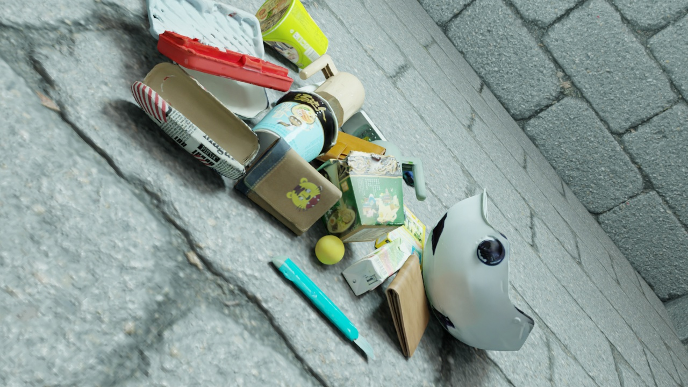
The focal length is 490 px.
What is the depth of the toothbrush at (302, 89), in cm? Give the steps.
Opposite edges: (272, 104), (324, 80)
Physical size across the line of sight: about 10.6 cm
Apparent size = sqrt((324 - 272)^2 + (104 - 80)^2) = 57 px
Depth = focal length * physical size / apparent size = 490 * 10.6 / 57 = 91.1 cm
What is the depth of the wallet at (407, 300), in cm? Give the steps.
Opposite edges: (414, 255), (406, 357)
Physical size across the line of sight: about 15.0 cm
Apparent size = sqrt((414 - 406)^2 + (357 - 255)^2) = 102 px
Depth = focal length * physical size / apparent size = 490 * 15.0 / 102 = 72.1 cm
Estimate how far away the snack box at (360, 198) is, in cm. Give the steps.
Opposite edges: (361, 151), (361, 241)
Physical size across the line of sight: about 13.0 cm
Apparent size = 241 - 151 = 90 px
Depth = focal length * physical size / apparent size = 490 * 13.0 / 90 = 70.8 cm
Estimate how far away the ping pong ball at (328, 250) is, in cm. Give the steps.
Opposite edges: (314, 250), (345, 250)
Physical size across the line of sight: about 4.1 cm
Apparent size = 345 - 314 = 31 px
Depth = focal length * physical size / apparent size = 490 * 4.1 / 31 = 64.8 cm
